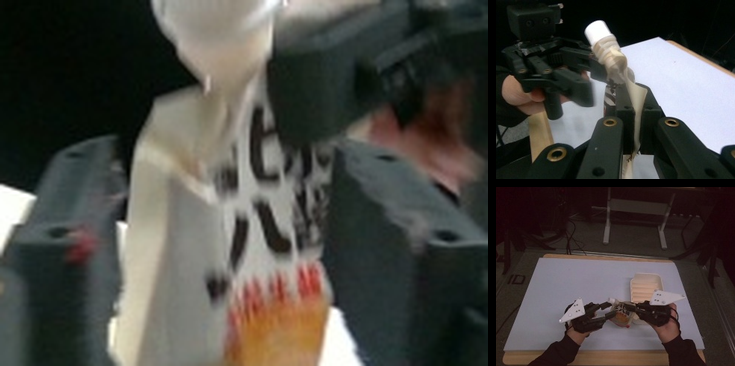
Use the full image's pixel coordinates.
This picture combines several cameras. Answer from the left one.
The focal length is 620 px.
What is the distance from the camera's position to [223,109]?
0.434 feet

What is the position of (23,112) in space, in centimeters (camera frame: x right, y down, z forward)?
(-45.9, -14.8, 123.8)

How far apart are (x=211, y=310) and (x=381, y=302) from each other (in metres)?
0.058

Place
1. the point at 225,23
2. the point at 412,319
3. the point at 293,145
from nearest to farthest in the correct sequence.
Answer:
the point at 412,319, the point at 225,23, the point at 293,145

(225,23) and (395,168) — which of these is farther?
(225,23)

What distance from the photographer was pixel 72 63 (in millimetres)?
1174

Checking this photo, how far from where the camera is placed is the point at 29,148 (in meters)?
1.256

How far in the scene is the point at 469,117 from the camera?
205 mm

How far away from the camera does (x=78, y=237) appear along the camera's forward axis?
0.258 feet

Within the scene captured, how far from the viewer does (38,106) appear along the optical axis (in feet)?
4.012

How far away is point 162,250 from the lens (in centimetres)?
12.9

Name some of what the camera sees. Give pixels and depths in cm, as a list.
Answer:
- pouch [220, 313]: 13.9 cm

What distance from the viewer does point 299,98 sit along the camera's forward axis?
137mm

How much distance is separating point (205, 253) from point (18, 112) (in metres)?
1.215

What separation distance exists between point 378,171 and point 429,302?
2.4 centimetres

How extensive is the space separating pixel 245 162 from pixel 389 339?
0.201 ft

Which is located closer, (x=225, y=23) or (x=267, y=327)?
(x=225, y=23)

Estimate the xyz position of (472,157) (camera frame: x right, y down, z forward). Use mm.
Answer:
(77, -9, 221)
